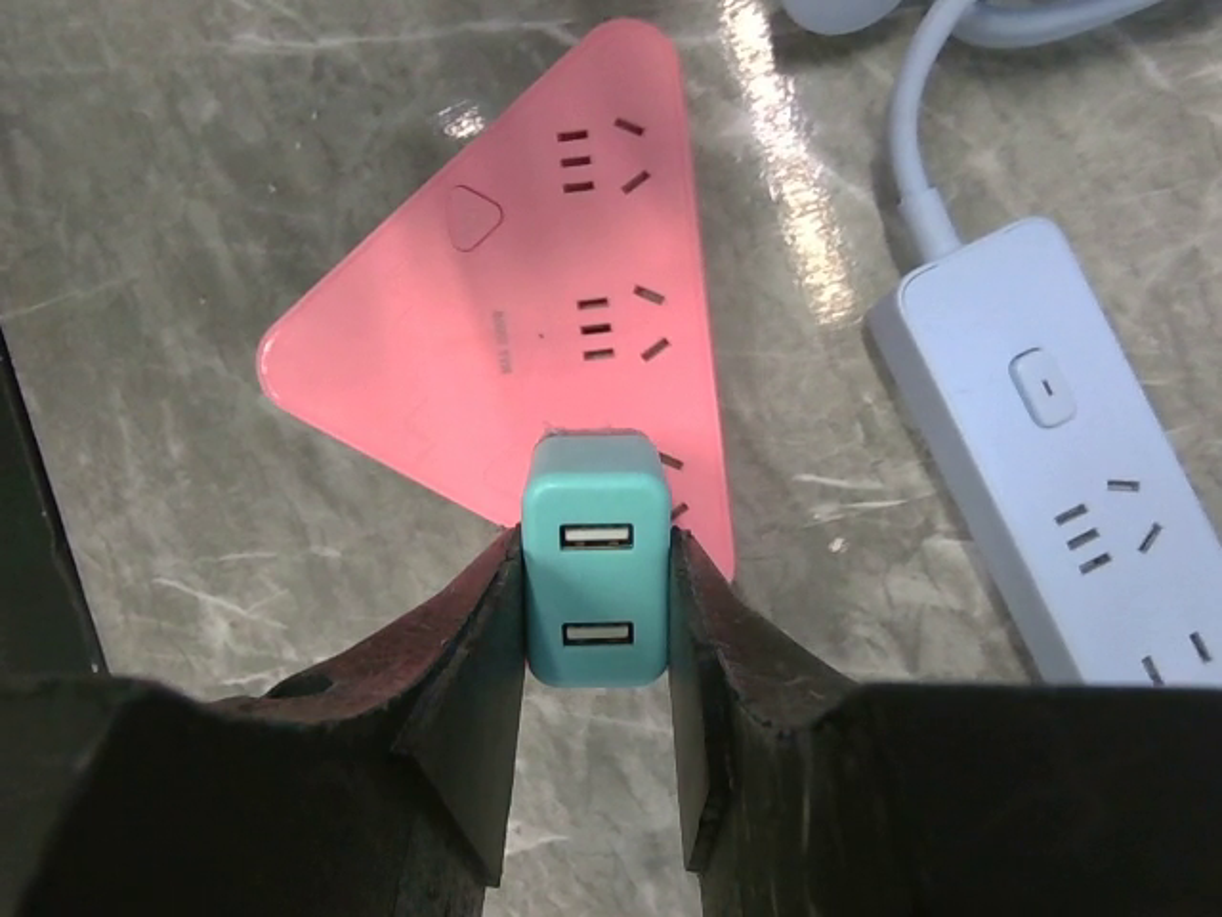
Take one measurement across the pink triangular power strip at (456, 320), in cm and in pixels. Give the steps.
Actual span ≈ 11.3 cm
Endpoints: (263, 342), (704, 294)
Apparent span = √((704 − 263)² + (342 − 294)²) = 444 px
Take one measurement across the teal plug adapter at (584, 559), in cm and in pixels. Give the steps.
Actual span ≈ 2.5 cm
Endpoints: (526, 559), (667, 559)
Apparent span = 667 − 526 = 141 px
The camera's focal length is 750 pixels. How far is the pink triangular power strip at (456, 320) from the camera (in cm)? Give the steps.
Depth = focal length × actual span / apparent span = 750 × 11.3 / 444 = 19.1 cm
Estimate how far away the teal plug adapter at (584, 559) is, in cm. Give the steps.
Depth = focal length × actual span / apparent span = 750 × 2.5 / 141 = 13.3 cm
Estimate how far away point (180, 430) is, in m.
0.253
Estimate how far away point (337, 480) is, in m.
0.243
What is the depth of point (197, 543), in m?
0.255
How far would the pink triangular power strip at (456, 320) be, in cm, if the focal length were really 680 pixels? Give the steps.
Depth = focal length × actual span / apparent span = 680 × 11.3 / 444 = 17.3 cm
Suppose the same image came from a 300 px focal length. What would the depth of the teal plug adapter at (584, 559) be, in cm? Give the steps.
Depth = focal length × actual span / apparent span = 300 × 2.5 / 141 = 5.3 cm
